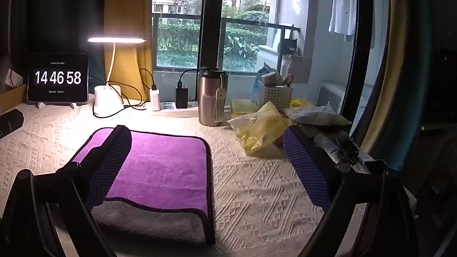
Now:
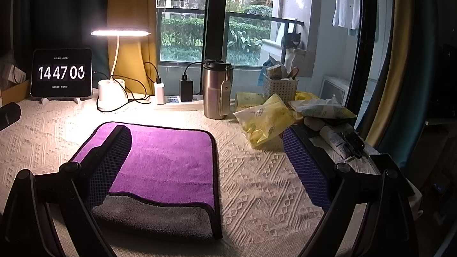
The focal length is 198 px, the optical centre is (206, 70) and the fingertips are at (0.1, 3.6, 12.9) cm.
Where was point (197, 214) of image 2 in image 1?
[190, 220]
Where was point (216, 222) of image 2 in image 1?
[209, 228]
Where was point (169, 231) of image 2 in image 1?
[162, 236]
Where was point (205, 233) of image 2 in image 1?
[198, 238]
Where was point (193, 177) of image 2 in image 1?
[187, 184]
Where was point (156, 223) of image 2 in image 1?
[150, 228]
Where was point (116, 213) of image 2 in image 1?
[110, 218]
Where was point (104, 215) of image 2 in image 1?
[99, 220]
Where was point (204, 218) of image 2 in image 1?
[197, 224]
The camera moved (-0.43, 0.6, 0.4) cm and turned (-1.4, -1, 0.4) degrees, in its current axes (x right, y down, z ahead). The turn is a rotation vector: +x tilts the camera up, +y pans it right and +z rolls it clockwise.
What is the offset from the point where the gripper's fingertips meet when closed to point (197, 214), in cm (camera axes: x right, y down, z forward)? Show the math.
Same point in image 1: (190, 220)
Lens distortion: too large to triangulate
Estimated depth ≈ 23.3 cm
Right of the camera ≈ -1.4 cm
Down from the camera ≈ 21.3 cm
Offset = (right, down, depth) - fingertips = (-1.4, 21.3, 23.3) - (0.1, 3.6, 12.9) = (-1.5, 17.7, 10.4) cm
Is that point where the fingertips would close? no
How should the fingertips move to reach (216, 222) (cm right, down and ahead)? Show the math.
Same point in image 1: (209, 228)
Lens distortion: too large to triangulate
Estimated depth ≈ 22.0 cm
Right of the camera ≈ 1.4 cm
Down from the camera ≈ 21.9 cm
Offset = (right, down, depth) - fingertips = (1.4, 21.9, 22.0) - (0.1, 3.6, 12.9) = (1.3, 18.3, 9.1) cm
Is that point where the fingertips would close? no
